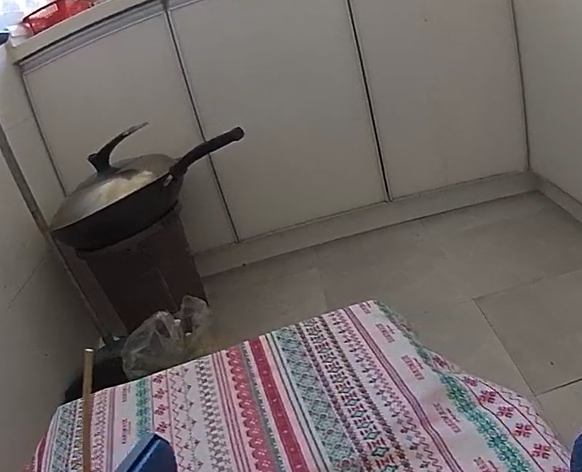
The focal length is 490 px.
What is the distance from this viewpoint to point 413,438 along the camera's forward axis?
0.385 meters

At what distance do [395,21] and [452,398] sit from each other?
93.7 cm

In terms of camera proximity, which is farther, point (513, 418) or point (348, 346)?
point (348, 346)

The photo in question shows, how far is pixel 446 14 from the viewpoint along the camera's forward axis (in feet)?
3.497

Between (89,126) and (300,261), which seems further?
(300,261)

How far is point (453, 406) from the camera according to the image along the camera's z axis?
16.19 inches

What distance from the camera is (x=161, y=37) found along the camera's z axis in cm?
106.6

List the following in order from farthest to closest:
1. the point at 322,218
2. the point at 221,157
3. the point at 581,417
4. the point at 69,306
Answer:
the point at 322,218, the point at 221,157, the point at 69,306, the point at 581,417

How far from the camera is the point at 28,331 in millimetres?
900

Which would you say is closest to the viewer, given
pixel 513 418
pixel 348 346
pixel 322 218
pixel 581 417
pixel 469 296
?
pixel 513 418

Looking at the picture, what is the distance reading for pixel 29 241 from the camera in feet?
3.268

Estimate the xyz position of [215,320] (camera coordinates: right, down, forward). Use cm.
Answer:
(-18.4, 19.8, 116.5)

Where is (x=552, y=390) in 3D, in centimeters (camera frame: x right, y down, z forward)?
(41.8, 24.4, 68.7)

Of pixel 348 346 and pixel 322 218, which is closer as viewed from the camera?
pixel 348 346

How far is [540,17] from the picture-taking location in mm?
941

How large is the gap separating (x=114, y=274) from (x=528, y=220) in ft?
3.301

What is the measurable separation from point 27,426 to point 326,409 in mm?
662

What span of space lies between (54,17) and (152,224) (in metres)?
0.658

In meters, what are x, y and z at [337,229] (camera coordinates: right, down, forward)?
(0.123, -0.017, 1.307)

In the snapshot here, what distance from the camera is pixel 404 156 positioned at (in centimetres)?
122.2

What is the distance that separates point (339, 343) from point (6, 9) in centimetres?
118.7

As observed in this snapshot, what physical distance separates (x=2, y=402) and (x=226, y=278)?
2.354ft

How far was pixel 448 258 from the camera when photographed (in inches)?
44.29
